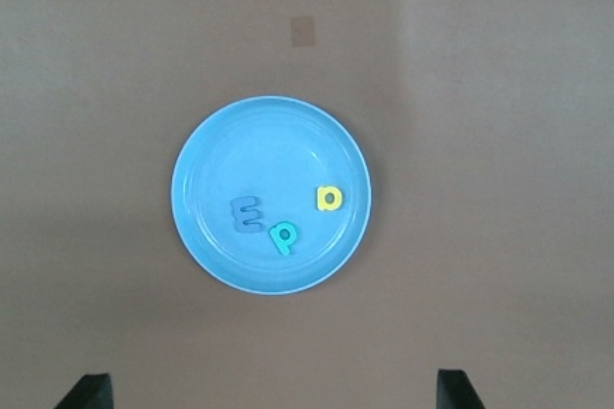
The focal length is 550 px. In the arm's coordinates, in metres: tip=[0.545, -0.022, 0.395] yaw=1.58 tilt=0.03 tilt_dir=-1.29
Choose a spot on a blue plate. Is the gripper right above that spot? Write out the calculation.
Blue plate: at (211, 162)
Where the gripper would land: (312, 199)
Error right in the image ~ -0.102 m
Error up in the image ~ 0.039 m
Image right, in the arm's axes = (cos(yaw), sin(yaw)) = (cos(1.58), sin(1.58)) = (-0.009, 1.000)
Image up, in the arm's axes = (-sin(yaw), cos(yaw)) = (-1.000, -0.009)
Move = error right * image right + error up * image up = -0.102 * (-0.009, 1.000) + 0.039 * (-1.000, -0.009) = (-0.038, -0.102) m
Target = tip + move = (0.545, -0.022) + (-0.038, -0.102) = (0.507, -0.124) m
Length of the move = sqrt((-0.038)**2 + (-0.102)**2) = 0.109 m
Lined up (within 0.02 m)? 0.109 >= 0.02, so no
